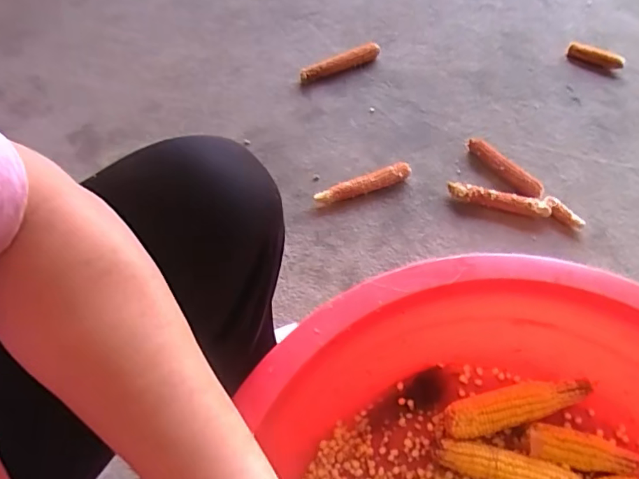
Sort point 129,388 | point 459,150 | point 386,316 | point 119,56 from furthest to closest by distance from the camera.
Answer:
1. point 119,56
2. point 459,150
3. point 386,316
4. point 129,388

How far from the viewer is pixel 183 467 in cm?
24.5

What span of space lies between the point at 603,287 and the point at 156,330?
0.523 metres

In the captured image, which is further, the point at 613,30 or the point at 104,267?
the point at 613,30

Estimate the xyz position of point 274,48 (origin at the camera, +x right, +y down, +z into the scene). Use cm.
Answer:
(-9.5, -41.6, 106.7)

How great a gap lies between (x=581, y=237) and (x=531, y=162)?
169 mm

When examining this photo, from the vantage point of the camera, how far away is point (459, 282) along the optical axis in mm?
568

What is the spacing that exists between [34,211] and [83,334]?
0.209ft

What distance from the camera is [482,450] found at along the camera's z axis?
589 millimetres

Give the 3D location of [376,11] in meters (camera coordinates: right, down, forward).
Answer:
(0.133, -0.527, 1.112)

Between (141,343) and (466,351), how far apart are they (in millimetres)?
517

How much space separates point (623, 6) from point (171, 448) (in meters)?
1.412

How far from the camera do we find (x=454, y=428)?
60.1 cm

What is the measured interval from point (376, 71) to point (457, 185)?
13.20 inches

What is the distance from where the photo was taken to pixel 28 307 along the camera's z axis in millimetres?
243

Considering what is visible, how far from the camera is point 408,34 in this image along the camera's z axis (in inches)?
42.85

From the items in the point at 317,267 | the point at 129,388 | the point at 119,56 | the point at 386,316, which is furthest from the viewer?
the point at 119,56

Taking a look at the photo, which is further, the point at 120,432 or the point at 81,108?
the point at 81,108

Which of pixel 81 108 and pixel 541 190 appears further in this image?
pixel 81 108

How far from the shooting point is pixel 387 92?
38.87 inches

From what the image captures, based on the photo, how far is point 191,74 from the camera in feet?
3.260

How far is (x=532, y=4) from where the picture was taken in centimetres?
115.2

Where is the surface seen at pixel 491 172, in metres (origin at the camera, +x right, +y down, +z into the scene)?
(0.314, -0.121, 0.858)
